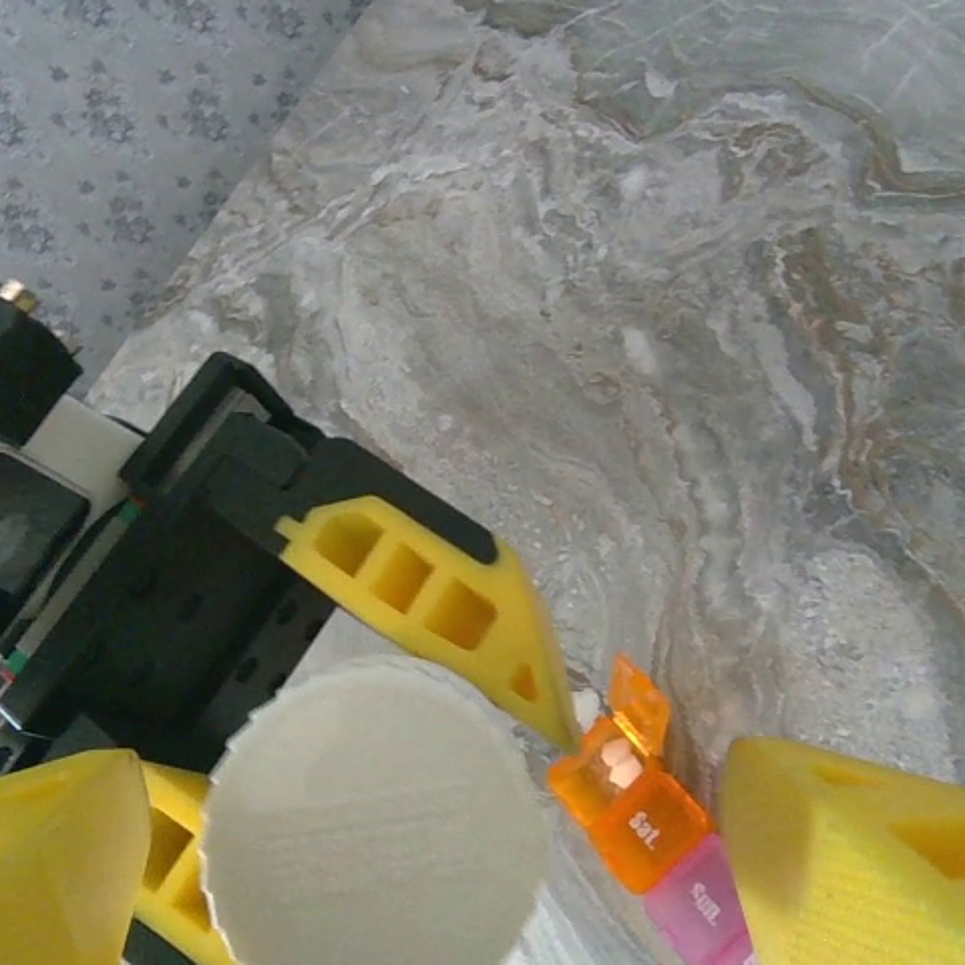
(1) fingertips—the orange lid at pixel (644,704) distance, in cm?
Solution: 21.3
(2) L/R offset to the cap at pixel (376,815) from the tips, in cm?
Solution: left by 0.7
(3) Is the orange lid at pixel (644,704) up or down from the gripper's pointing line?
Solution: down
